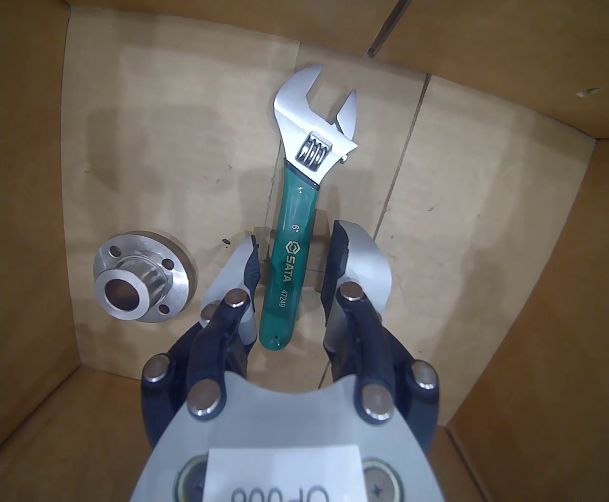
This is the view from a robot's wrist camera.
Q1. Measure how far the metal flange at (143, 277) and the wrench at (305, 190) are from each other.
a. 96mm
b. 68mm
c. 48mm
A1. a

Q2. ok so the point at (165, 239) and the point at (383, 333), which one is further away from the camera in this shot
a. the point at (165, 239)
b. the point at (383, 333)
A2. a

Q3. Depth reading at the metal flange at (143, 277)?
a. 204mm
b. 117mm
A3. b

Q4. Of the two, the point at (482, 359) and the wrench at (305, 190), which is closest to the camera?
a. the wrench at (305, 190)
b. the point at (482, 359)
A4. a

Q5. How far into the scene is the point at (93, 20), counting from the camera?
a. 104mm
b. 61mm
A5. a

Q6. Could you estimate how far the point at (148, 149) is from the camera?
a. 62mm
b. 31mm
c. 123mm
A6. c

